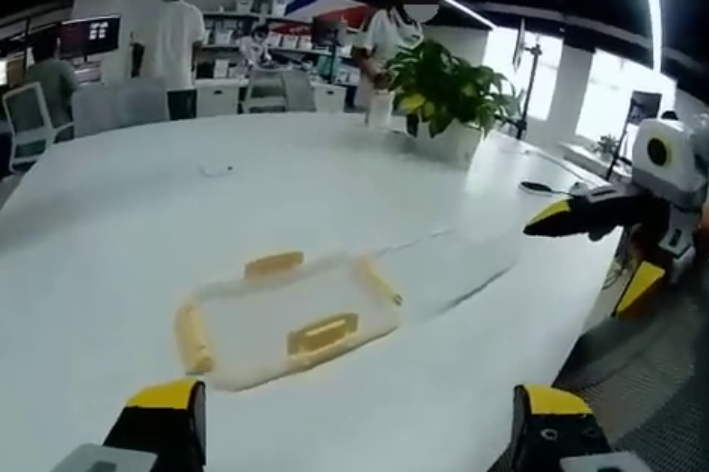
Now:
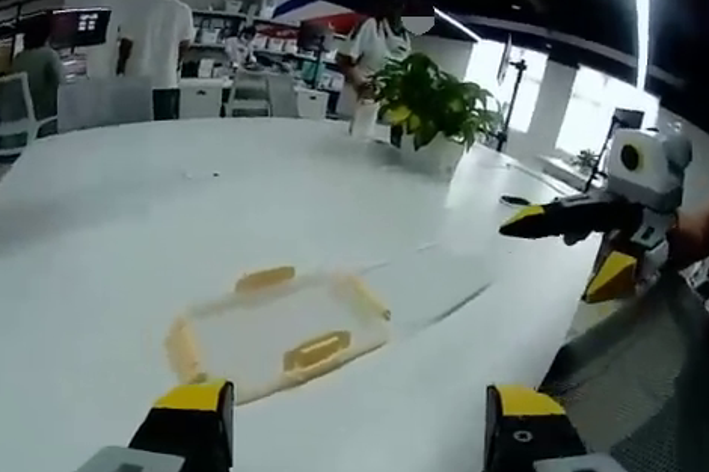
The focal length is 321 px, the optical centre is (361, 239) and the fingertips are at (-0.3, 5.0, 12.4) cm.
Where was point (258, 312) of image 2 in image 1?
[266, 296]
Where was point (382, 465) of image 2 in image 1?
[391, 454]
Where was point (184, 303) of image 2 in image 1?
[192, 288]
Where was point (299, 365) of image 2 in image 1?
[304, 349]
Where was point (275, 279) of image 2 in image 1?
[283, 265]
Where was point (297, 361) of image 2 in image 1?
[302, 344]
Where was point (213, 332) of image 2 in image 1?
[221, 316]
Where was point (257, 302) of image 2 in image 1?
[265, 287]
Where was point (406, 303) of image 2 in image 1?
[420, 288]
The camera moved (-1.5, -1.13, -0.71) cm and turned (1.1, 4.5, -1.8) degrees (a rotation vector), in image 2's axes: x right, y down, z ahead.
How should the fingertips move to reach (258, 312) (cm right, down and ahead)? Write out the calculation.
Same point in image 1: (266, 296)
Lens distortion: too large to triangulate
Depth ≈ 28.6 cm
Right of the camera ≈ -9.7 cm
Down from the camera ≈ 7.0 cm
From the fingertips = (right, down, depth) - fingertips = (-9.7, 7.0, 28.6) - (-0.3, 5.0, 12.4) = (-9.4, 2.0, 16.2) cm
Is that point where the fingertips would close? no
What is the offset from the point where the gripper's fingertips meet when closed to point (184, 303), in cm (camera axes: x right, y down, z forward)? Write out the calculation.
Same point in image 1: (192, 288)
Lens distortion: too large to triangulate
Depth ≈ 27.0 cm
Right of the camera ≈ -17.0 cm
Down from the camera ≈ 6.2 cm
From the fingertips = (right, down, depth) - fingertips = (-17.0, 6.2, 27.0) - (-0.3, 5.0, 12.4) = (-16.7, 1.2, 14.6) cm
Is that point where the fingertips would close? no
